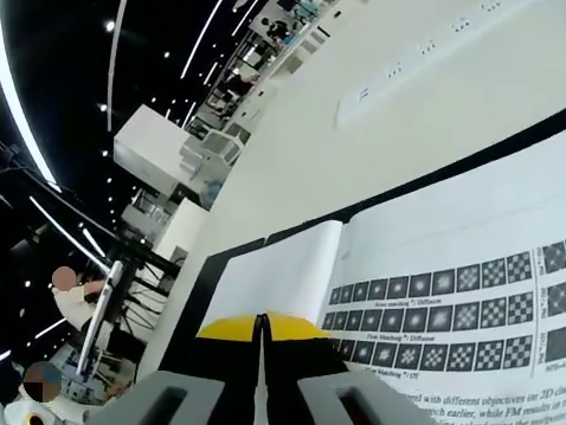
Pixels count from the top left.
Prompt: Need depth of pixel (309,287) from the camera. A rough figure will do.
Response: The camera sees pixel (309,287) at a depth of 13 centimetres.

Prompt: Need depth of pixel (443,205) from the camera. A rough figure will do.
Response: The camera sees pixel (443,205) at a depth of 8 centimetres.

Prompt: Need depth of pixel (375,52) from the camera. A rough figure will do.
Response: The camera sees pixel (375,52) at a depth of 26 centimetres.

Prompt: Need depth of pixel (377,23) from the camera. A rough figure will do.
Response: The camera sees pixel (377,23) at a depth of 32 centimetres.

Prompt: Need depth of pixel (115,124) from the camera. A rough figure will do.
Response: The camera sees pixel (115,124) at a depth of 362 centimetres.

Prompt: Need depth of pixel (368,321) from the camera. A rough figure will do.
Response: The camera sees pixel (368,321) at a depth of 9 centimetres.

